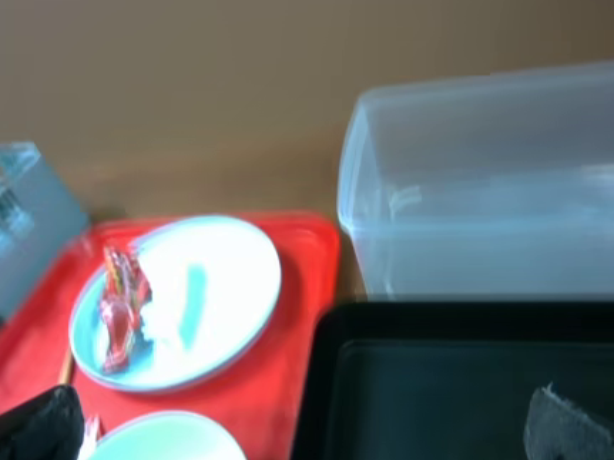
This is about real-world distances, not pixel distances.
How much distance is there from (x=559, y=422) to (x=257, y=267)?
1.116 feet

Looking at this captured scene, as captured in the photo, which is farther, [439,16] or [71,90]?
[71,90]

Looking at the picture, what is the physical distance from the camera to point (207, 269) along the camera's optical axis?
0.426 metres

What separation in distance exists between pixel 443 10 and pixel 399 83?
0.296 ft

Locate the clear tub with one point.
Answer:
(563, 168)

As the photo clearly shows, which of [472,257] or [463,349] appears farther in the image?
[463,349]

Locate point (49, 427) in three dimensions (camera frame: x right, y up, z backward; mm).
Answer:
(-46, -36, -81)

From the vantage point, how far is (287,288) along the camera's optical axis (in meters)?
0.395

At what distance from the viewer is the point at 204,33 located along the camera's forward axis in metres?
0.533

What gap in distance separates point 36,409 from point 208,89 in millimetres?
543

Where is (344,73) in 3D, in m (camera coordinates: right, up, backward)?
(0.044, 0.186, -0.553)

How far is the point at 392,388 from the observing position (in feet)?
1.004

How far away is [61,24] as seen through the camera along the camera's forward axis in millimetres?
536

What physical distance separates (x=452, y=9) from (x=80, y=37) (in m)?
0.426

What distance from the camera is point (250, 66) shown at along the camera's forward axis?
21.85 inches

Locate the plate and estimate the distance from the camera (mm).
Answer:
[230, 271], 418 mm

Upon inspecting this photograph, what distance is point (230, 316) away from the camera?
37.6cm

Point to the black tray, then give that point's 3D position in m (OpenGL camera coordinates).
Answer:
[493,369], at (0.122, -0.092, -0.301)

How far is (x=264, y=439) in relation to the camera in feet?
0.975

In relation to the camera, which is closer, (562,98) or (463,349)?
(463,349)
